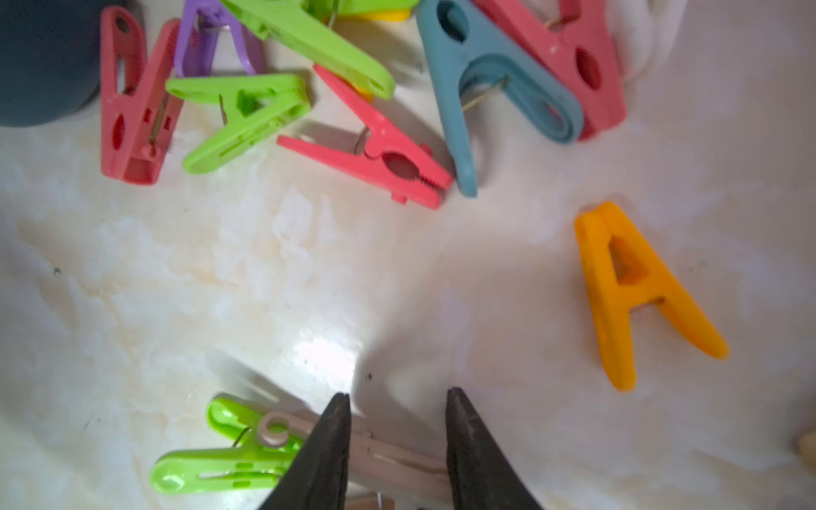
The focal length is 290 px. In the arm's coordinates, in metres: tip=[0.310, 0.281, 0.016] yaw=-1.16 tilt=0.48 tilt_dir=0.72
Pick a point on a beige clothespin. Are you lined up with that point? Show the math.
Beige clothespin: at (397, 457)
Spot straight below the gripper: (404, 403)
Gap right in the image ~ -0.002 m
Gap up in the image ~ -0.017 m
Image right, in the arm's axes = (cos(yaw), sin(yaw)) = (cos(-1.16), sin(-1.16)) = (0.399, -0.917)
Image up, in the arm's axes = (-sin(yaw), cos(yaw)) = (0.917, 0.399)
Move = gap right * image right + gap up * image up = -0.002 * (0.399, -0.917) + (-0.017) * (0.917, 0.399) = (-0.016, -0.005) m
Goal = tip + move = (0.310, 0.281) + (-0.016, -0.005) = (0.294, 0.276) m
Length of the move = sqrt((-0.016)**2 + (-0.005)**2) = 0.017 m
Lined up (within 0.02 m)? 0.017 < 0.02, so yes
